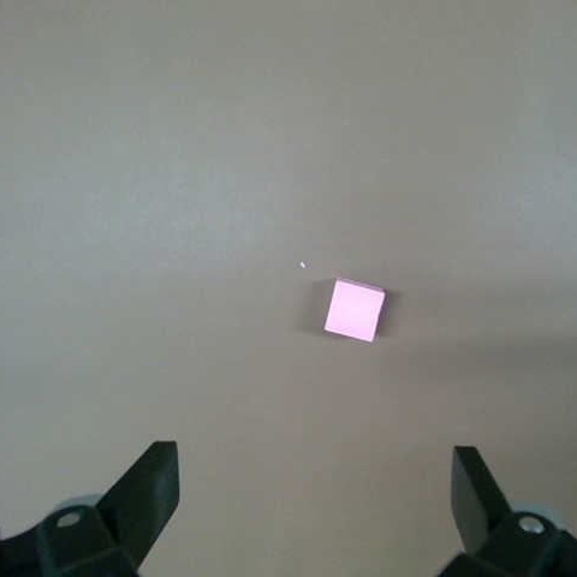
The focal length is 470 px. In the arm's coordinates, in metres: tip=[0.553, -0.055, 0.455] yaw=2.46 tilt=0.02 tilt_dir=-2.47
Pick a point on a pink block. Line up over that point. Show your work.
Pink block: pixel (355, 310)
Going straight down, the gripper lands at: (335, 322)
Offset right in the picture ~ 0.023 m
Offset up in the picture ~ 0.014 m
Picture right, in the arm's axes = (cos(yaw), sin(yaw)) = (cos(2.46), sin(2.46)) = (-0.777, 0.630)
Picture up, in the arm's axes = (-sin(yaw), cos(yaw)) = (-0.630, -0.777)
Move = offset right * picture right + offset up * picture up = 0.023 * (-0.777, 0.630) + 0.014 * (-0.630, -0.777) = (-0.027, 0.004) m
Target = tip + move = (0.553, -0.055) + (-0.027, 0.004) = (0.526, -0.051) m
Length of the move = sqrt((-0.027)**2 + 0.004**2) = 0.027 m
Lined up to begin with (within 0.02 m)? 0.027 >= 0.02, so no
